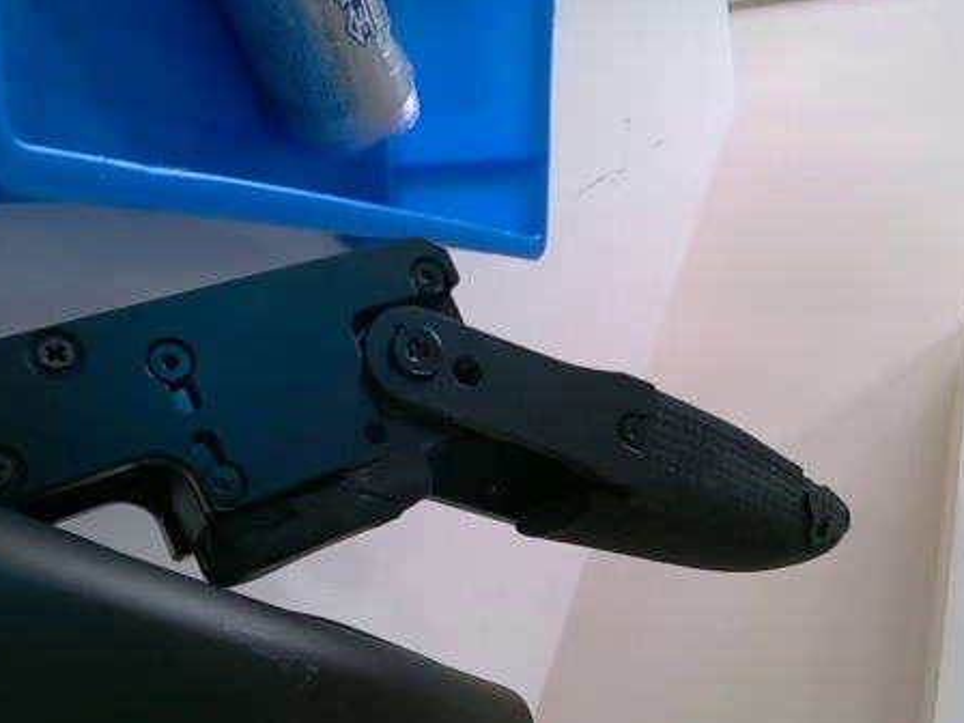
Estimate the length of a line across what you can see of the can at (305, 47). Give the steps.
Physical size ≈ 4.6 cm
Edge pixels: (252, 68), (389, 15)
Size in the image = sqrt((389 - 252)^2 + (68 - 15)^2) = 147 px
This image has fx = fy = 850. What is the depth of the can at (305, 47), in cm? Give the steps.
Depth = focal length * physical size / size in the image = 850 * 4.6 / 147 = 26.6 cm
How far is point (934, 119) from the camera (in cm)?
100.8
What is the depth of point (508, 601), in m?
0.515
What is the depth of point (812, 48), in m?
1.106
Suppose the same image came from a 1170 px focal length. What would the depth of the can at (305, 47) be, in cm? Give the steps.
Depth = focal length * physical size / size in the image = 1170 * 4.6 / 147 = 36.6 cm
